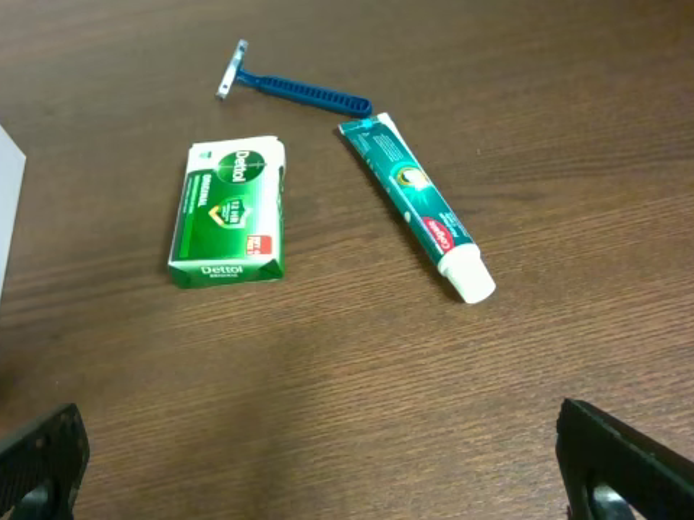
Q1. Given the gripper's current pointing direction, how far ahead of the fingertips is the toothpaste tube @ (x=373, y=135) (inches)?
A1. 8.9

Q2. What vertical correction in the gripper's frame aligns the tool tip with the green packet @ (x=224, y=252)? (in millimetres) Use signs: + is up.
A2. -24

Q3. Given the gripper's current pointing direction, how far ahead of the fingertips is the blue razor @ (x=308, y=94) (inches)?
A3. 10.8

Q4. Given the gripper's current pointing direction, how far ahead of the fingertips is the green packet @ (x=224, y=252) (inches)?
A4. 5.7

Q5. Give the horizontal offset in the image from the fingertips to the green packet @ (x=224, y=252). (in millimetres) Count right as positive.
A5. -44

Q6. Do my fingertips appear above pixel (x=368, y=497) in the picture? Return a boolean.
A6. true

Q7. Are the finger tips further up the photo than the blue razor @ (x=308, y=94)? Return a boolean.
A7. false

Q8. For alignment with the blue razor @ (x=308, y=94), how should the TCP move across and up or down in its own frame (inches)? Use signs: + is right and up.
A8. [-0.1, 1.6]

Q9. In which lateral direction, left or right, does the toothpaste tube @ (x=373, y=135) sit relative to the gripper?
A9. right

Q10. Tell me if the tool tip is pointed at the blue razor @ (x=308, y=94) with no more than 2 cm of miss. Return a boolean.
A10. false

